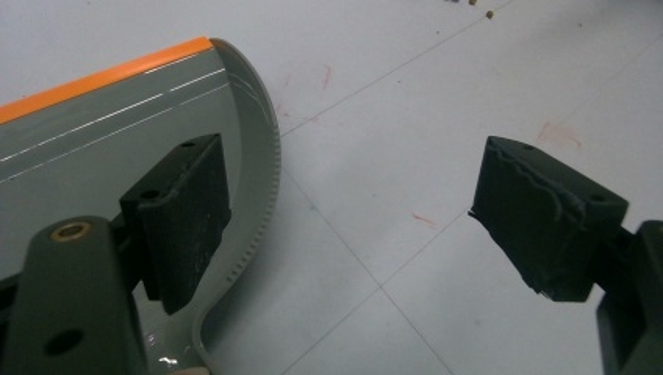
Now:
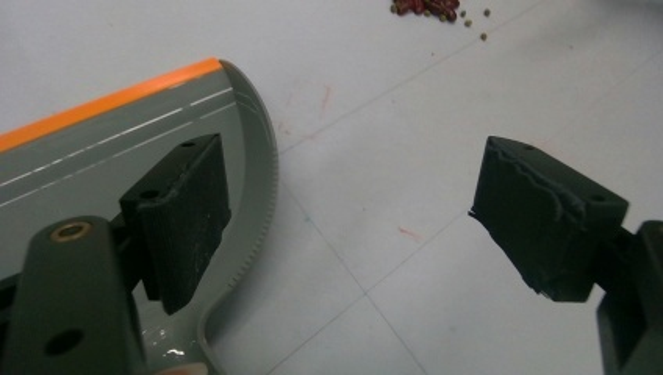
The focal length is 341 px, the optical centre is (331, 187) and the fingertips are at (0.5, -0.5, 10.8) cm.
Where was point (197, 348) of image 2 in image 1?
[193, 354]
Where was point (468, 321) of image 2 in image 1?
[492, 313]
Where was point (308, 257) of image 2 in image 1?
[315, 248]
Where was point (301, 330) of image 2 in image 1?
[310, 330]
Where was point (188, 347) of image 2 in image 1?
[183, 353]
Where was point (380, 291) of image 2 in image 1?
[396, 283]
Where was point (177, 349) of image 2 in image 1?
[169, 356]
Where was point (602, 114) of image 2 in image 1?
[617, 93]
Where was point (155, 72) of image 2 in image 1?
[138, 53]
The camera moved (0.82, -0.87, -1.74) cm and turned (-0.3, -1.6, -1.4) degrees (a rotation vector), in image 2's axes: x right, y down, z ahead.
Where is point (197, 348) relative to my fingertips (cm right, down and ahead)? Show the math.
In image 1: (193, 354)
Lens distortion: small
Corrected for the turn = (193, 354) rotated by (0.3, 1.6, 1.4) degrees = (200, 347)
Parallax in x = 200 - 197 = 3 px, too small to triangulate
Depth by eye ≈ 14.5 cm
Right of the camera = (x - centre x) · depth / focal length = (197 - 331) · 14.5 / 341 = -5.7 cm
Down from the camera = (y - centre y) · depth / focal length = (348 - 187) · 14.5 / 341 = 6.8 cm
Offset = (right, down, depth) - fingertips = (-5.7, 6.8, 14.5) - (0.5, -0.5, 10.8) = (-6.2, 7.3, 3.7) cm
Between the fingers? no
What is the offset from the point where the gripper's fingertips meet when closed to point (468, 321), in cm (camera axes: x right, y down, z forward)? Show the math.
In image 1: (492, 313)
Lens distortion: small
Corrected for the turn = (492, 313) rotated by (0.3, 1.6, 1.4) degrees = (500, 317)
Parallax in x = 500 - 468 = 32 px
Pixels from centre = 500 - 331 = 169 px
Depth = (focal length · move right - pixels from centre · move ahead) / parallax = (341 · 0.82 - 169 · (-1.74)) / 32 = (279.62 - (-294.06)) / 32 = 573.68 / 32 = 17.9 cm
Right of the camera = (x - centre x) · depth / focal length = (468 - 331) · 17.9 / 341 = 7.2 cm
Down from the camera = (y - centre y) · depth / focal length = (321 - 187) · 17.9 / 341 = 7.0 cm
Offset = (right, down, depth) - fingertips = (7.2, 7.0, 17.9) - (0.5, -0.5, 10.8) = (6.7, 7.5, 7.1) cm
Between the fingers? no
